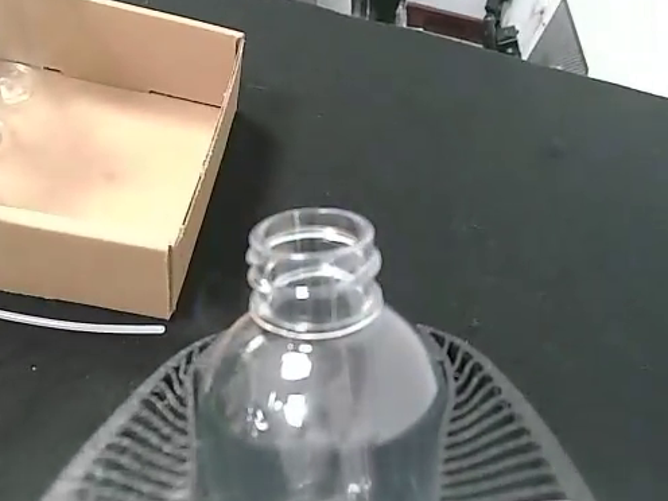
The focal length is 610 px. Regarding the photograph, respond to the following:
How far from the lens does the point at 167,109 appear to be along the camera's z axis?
1.142 ft

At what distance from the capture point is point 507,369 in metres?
0.277

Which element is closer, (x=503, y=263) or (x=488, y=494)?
(x=488, y=494)

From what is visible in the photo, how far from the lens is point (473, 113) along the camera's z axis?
37.9 cm

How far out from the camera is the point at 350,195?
324mm

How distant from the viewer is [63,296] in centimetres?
26.1

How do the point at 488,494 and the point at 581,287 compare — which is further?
the point at 581,287

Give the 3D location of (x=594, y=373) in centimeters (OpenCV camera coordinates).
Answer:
(12.0, 5.7, 28.2)

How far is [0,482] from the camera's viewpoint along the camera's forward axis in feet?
0.725

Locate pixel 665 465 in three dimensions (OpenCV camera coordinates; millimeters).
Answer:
(142, 92, 262)

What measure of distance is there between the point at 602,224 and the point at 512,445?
10.31 inches

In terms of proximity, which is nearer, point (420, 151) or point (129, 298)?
point (129, 298)

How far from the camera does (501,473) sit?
106 mm

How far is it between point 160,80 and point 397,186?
14.7 cm

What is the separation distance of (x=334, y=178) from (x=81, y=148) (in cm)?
13.4

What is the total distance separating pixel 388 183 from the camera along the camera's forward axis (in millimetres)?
333

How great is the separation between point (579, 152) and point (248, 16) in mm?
231
